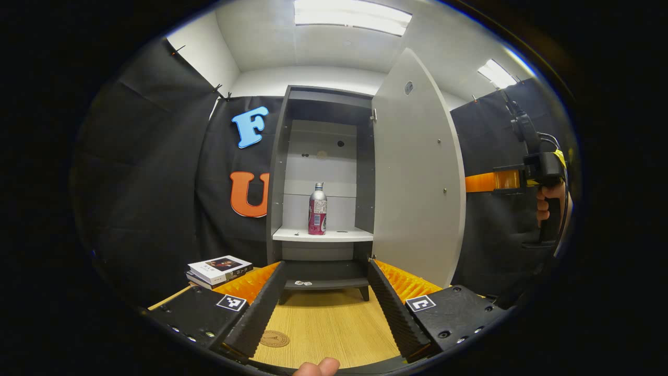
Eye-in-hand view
camera range to the spot at (299, 237): 471 mm
camera distance the spot at (235, 88) minus the spot at (433, 129): 1140 mm
viewer distance to the spot at (222, 213): 844 mm
the spot at (388, 290) distance from viewpoint: 92 mm
the spot at (233, 131) camera range: 937 mm
the spot at (235, 88) to the spot at (222, 213) straight line: 1719 mm
